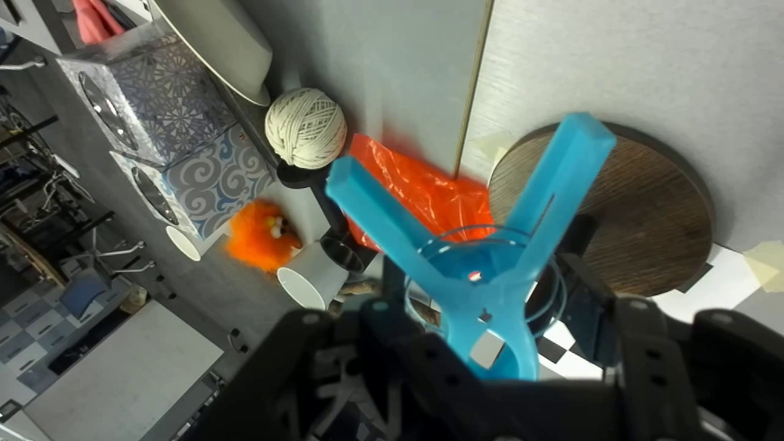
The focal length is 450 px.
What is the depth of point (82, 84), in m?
0.47
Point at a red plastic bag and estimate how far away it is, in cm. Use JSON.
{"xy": [444, 201], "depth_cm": 43.2}
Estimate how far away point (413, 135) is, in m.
0.42
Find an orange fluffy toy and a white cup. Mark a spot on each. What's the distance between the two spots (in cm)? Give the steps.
Orange fluffy toy: pixel (265, 244), depth ~ 67.5 cm
White cup: pixel (311, 276), depth ~ 62.6 cm
Gap across the image ~ 8.9 cm
Depth gap = 67.5 - 62.6 = 4.9 cm
Straight-line distance = sqrt(gap across the image**2 + depth gap**2) = sqrt(8.9**2 + 4.9**2) = 10.2 cm
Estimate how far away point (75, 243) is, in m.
5.07
